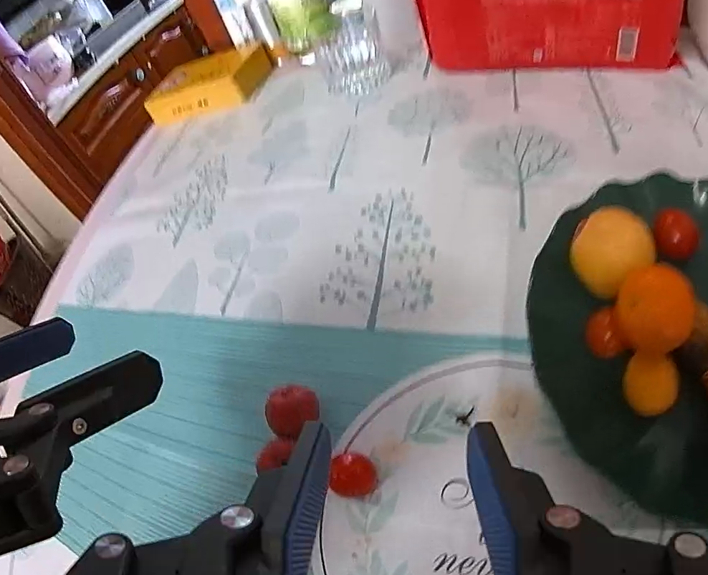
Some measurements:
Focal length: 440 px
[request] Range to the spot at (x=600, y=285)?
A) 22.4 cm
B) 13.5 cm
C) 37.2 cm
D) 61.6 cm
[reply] A)
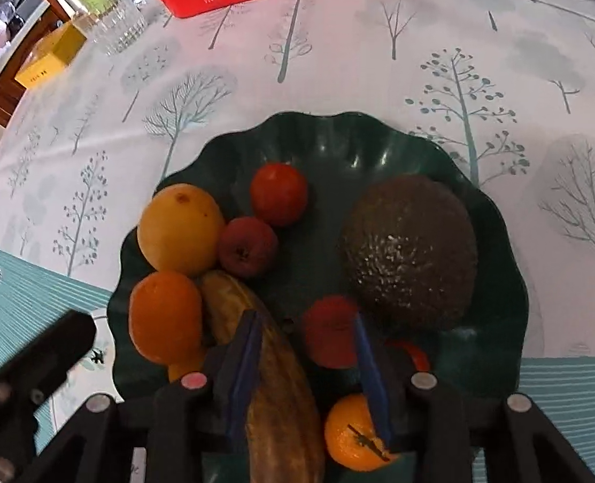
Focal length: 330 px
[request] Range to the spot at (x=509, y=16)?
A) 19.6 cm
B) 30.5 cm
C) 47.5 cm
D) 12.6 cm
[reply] A)
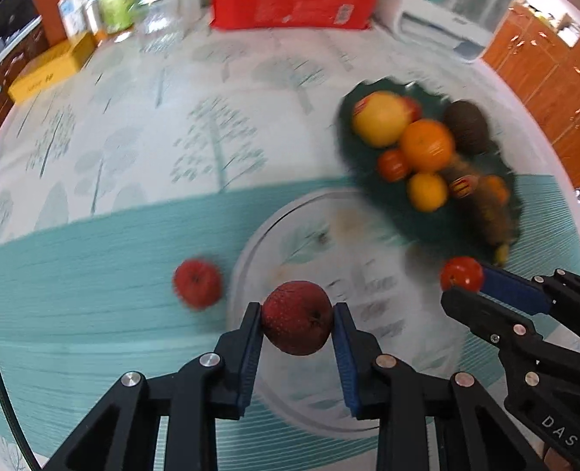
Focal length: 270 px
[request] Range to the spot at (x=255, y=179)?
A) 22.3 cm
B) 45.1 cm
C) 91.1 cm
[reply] A)
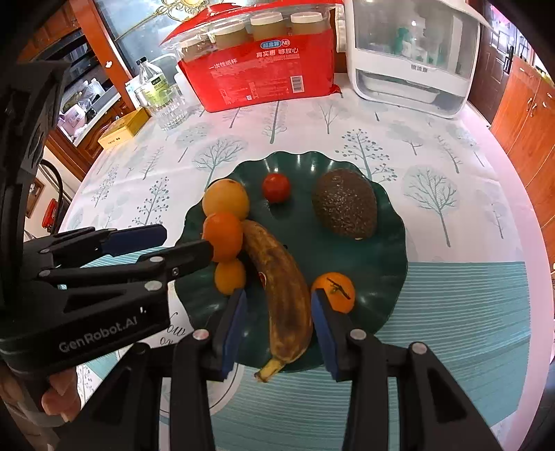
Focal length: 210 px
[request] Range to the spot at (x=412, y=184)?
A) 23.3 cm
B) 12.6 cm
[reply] A)
